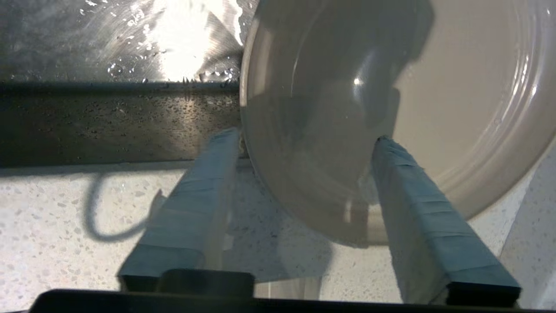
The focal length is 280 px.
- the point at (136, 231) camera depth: 174 millimeters.
